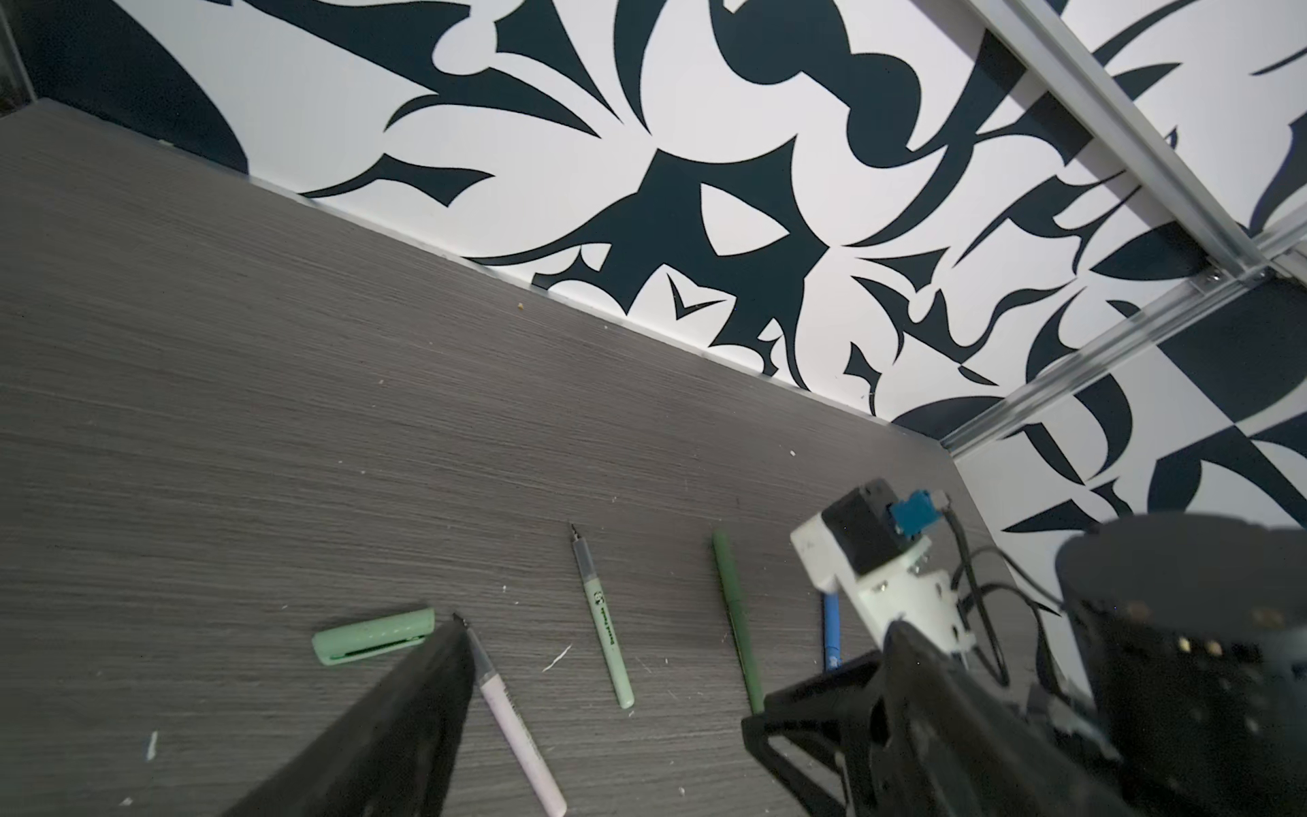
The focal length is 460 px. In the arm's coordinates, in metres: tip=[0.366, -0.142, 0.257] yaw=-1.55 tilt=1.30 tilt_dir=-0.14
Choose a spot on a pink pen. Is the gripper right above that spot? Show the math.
Pink pen: at (509, 722)
Where the gripper would land: (440, 801)
Offset right in the picture ≈ 0.026 m
Offset up in the picture ≈ 0.032 m
Picture right, in the arm's axes = (cos(yaw), sin(yaw)) = (cos(-1.55), sin(-1.55)) = (0.021, -1.000)
Picture up, in the arm's axes = (-sin(yaw), cos(yaw)) = (1.000, 0.021)
Move = offset right × picture right + offset up × picture up = 0.026 × (0.021, -1.000) + 0.032 × (1.000, 0.021) = (0.033, -0.025) m
Goal = tip + move = (0.366, -0.142) + (0.033, -0.025) = (0.399, -0.167) m
Length of the move = √(0.033² + (-0.025)²) = 0.041 m
Lined up (within 0.02 m)? 0.041 ≥ 0.02, so no
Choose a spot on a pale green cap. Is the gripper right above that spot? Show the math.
Pale green cap: at (375, 635)
Where the gripper would land: (440, 801)
Offset right in the picture ≈ -0.059 m
Offset up in the picture ≈ 0.063 m
Picture right, in the arm's axes = (cos(yaw), sin(yaw)) = (cos(-1.55), sin(-1.55)) = (0.021, -1.000)
Picture up, in the arm's axes = (-sin(yaw), cos(yaw)) = (1.000, 0.021)
Move = offset right × picture right + offset up × picture up = -0.059 × (0.021, -1.000) + 0.063 × (1.000, 0.021) = (0.062, 0.060) m
Goal = tip + move = (0.366, -0.142) + (0.062, 0.060) = (0.428, -0.082) m
Length of the move = √(0.062² + 0.060²) = 0.086 m
Lined up (within 0.02 m)? 0.086 ≥ 0.02, so no
